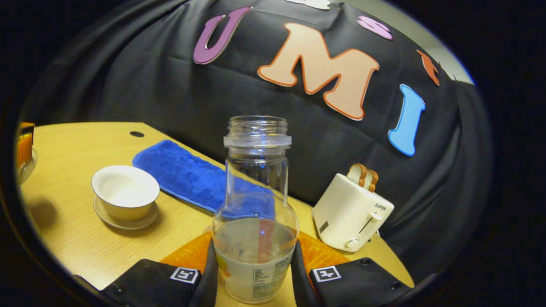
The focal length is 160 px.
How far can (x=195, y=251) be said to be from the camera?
80 millimetres

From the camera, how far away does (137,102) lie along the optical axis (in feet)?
1.326

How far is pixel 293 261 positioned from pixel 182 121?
0.580 m

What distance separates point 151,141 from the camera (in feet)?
1.385

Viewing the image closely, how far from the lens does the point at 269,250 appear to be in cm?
7.5

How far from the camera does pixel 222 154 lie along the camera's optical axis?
0.506m

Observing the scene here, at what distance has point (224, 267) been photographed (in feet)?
0.252

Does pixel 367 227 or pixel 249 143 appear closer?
pixel 249 143

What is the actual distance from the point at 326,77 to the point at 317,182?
37.5 centimetres

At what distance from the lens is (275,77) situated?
423 millimetres

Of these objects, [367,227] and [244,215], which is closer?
[244,215]

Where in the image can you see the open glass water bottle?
(255,211)

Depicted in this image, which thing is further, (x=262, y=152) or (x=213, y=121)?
(x=213, y=121)

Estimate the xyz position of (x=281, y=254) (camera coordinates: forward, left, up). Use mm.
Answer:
(78, -7, -70)

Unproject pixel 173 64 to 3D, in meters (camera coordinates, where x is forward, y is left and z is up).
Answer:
(0.402, 0.346, 0.378)

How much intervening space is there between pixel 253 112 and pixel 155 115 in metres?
0.380

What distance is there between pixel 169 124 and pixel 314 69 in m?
0.545

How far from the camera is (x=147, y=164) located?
0.251m
